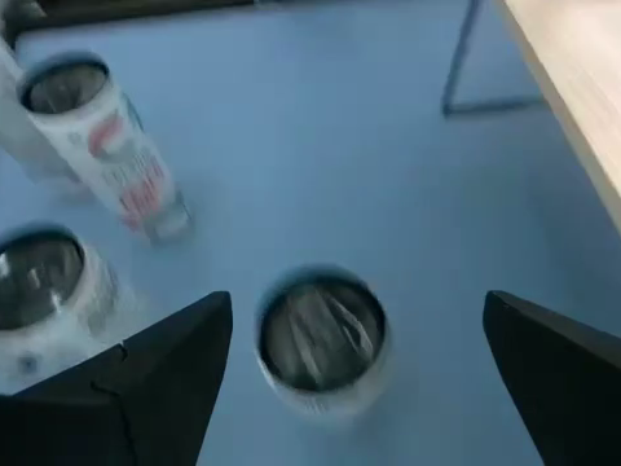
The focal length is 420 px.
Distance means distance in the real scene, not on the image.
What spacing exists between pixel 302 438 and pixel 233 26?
50.7 cm

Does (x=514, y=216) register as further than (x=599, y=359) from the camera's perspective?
Yes

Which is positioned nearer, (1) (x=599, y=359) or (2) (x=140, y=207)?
(1) (x=599, y=359)

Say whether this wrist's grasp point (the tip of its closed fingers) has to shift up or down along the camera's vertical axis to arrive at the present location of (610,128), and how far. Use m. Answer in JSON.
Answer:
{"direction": "up", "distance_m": 0.080}

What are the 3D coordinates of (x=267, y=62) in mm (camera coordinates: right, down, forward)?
(-53, -210, 520)

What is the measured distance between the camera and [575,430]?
0.238 ft

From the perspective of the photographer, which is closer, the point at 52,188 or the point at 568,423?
the point at 568,423

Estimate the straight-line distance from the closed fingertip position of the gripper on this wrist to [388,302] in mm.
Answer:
260

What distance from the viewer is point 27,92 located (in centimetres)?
27.7

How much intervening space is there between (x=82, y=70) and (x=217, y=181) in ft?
0.58

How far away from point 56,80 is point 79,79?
1.8cm

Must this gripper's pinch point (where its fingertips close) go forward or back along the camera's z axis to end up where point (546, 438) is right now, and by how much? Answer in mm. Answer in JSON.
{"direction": "back", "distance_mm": 29}

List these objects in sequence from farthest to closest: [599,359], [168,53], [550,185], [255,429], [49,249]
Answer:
[168,53]
[550,185]
[255,429]
[49,249]
[599,359]

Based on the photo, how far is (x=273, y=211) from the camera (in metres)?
0.41

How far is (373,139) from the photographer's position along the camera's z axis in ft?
1.47

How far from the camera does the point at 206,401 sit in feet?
0.29

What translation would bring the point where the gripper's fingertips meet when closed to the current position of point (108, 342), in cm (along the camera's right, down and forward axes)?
(-12.7, 4.1, 12.8)

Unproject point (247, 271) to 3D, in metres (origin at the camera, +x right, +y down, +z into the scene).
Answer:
(-0.056, 0.034, 0.380)

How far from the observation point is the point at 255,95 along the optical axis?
0.49m

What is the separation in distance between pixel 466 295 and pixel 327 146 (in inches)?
8.09

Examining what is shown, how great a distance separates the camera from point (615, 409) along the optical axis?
0.06m

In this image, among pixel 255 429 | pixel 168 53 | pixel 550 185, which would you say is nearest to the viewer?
pixel 255 429

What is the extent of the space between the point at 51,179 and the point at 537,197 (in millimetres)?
485

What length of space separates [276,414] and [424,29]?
1.591 feet

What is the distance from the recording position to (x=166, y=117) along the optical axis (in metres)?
0.48

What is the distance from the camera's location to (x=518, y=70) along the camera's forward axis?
486 mm

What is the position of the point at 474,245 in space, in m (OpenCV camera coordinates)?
(0.149, 0.011, 0.379)
